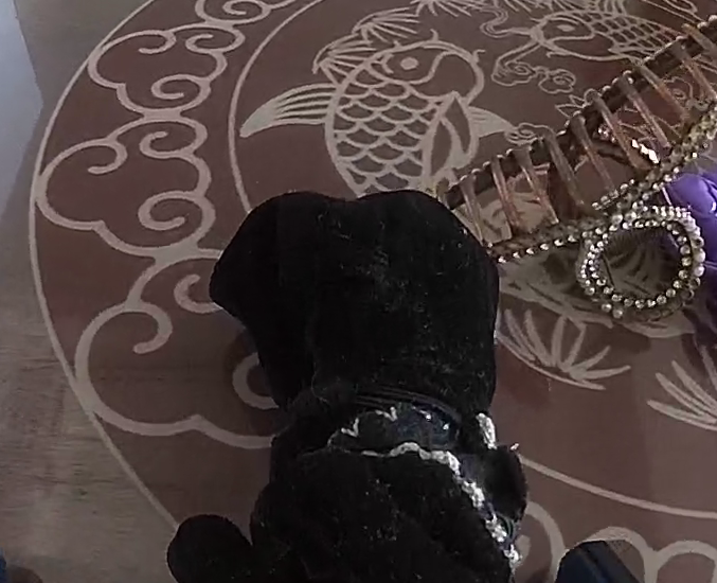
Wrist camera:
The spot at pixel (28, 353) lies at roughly 15.5 centimetres from the camera.
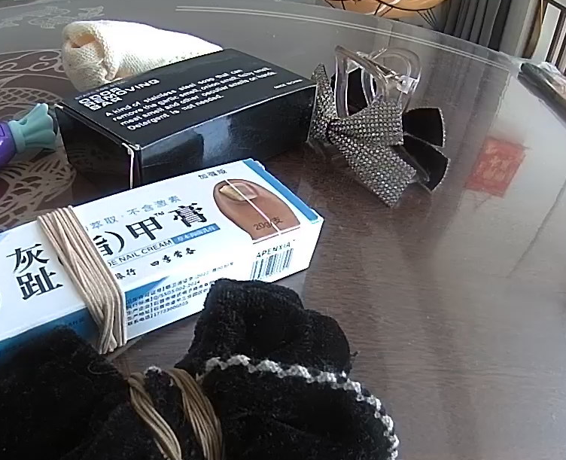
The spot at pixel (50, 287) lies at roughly 11.1 centimetres from the camera.
